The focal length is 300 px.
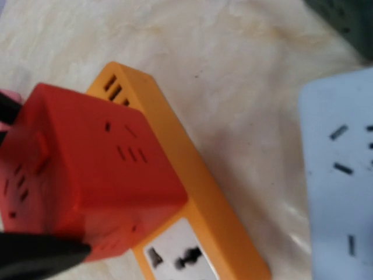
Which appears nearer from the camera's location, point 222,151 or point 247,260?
point 247,260

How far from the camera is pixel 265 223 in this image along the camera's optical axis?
0.470 feet

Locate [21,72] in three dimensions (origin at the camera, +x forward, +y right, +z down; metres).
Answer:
(0.346, -0.207, -0.086)

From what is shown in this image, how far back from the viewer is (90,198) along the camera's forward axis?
0.090 metres

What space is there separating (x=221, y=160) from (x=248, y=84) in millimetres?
45

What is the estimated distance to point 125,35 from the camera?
0.230 meters

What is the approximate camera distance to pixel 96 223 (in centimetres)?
9.9

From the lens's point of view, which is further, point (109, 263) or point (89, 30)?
point (89, 30)

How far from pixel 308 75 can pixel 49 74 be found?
261 millimetres

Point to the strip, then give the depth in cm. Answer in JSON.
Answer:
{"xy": [201, 199], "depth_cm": 13.9}

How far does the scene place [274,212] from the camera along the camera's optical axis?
0.464 ft

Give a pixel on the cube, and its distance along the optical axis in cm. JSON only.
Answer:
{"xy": [87, 168], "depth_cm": 9.7}

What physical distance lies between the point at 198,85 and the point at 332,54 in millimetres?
79

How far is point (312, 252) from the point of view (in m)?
0.103

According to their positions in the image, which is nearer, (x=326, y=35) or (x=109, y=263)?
(x=326, y=35)

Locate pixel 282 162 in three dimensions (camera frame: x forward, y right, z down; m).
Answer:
(0.144, 0.049, 0.011)

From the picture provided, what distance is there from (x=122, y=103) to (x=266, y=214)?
0.333 ft

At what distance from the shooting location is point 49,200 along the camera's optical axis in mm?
94

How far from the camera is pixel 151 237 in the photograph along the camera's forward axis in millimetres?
145
